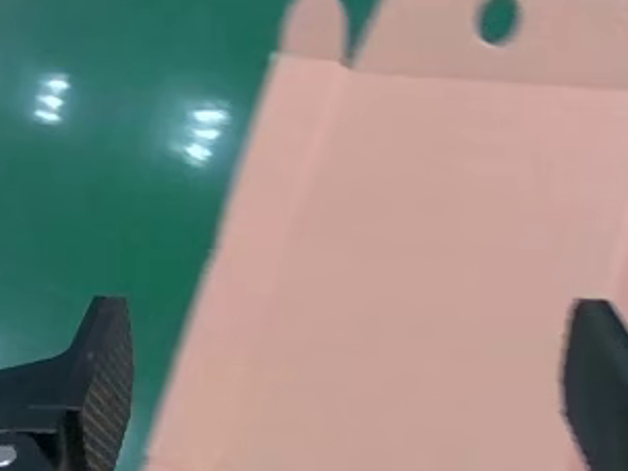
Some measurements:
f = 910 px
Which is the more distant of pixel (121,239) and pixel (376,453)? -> Pixel (121,239)
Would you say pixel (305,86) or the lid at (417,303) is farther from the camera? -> Pixel (305,86)
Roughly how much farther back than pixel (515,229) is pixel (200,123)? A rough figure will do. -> Approximately 0.19 metres
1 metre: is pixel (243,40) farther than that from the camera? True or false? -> False
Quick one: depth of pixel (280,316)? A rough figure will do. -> Approximately 0.46 metres
